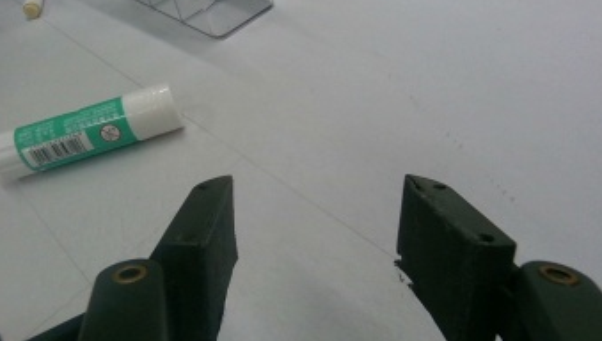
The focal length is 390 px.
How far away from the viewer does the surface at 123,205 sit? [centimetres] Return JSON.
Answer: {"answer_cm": 18.7}
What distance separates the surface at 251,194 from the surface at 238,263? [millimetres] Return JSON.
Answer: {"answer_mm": 36}
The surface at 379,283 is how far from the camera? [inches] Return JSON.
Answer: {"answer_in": 6.0}
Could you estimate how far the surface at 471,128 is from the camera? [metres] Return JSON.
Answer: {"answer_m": 0.201}
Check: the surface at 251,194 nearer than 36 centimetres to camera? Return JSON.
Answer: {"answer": true}
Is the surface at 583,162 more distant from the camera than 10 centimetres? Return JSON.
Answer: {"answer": true}
